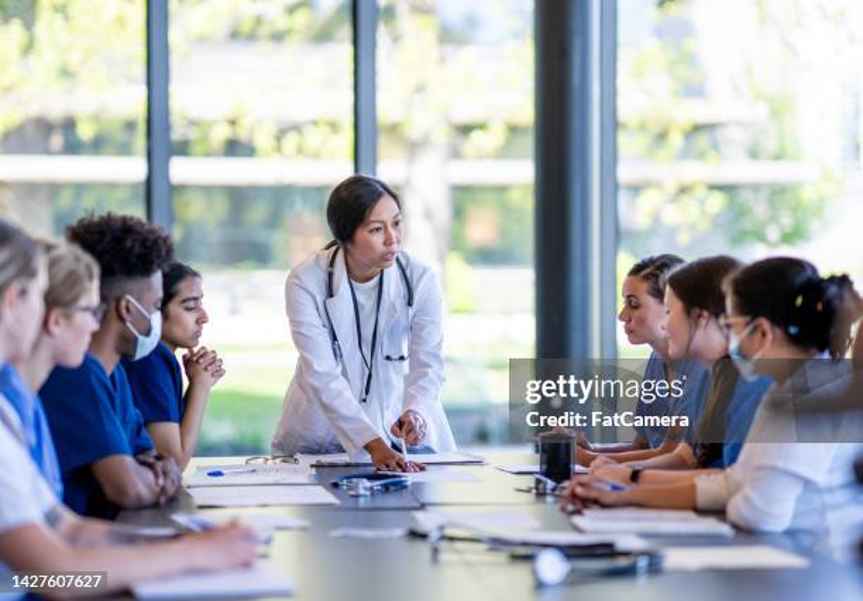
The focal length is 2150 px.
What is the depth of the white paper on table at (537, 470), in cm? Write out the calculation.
Edges: (497, 469), (587, 469)
True size ≈ 25.6 cm
Size in the image = 587 - 497 = 90 px
Distance from the camera = focal length · true size / size in the image = 2150 · 25.6 / 90 = 611.6 cm
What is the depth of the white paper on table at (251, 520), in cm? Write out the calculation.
Edges: (172, 520), (306, 524)
True size ≈ 28.7 cm
Size in the image = √((306 - 172)² + (524 - 520)²) = 134 px
Distance from the camera = focal length · true size / size in the image = 2150 · 28.7 / 134 = 460.5 cm
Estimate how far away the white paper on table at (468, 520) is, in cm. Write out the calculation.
Edges: (414, 520), (538, 519)
True size ≈ 26.5 cm
Size in the image = √((538 - 414)² + (520 - 519)²) = 124 px
Distance from the camera = focal length · true size / size in the image = 2150 · 26.5 / 124 = 459.5 cm
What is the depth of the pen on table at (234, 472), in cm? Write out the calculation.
Edges: (206, 473), (256, 469)
True size ≈ 14.1 cm
Size in the image = √((256 - 206)² + (473 - 469)²) = 50 px
Distance from the camera = focal length · true size / size in the image = 2150 · 14.1 / 50 = 606.3 cm
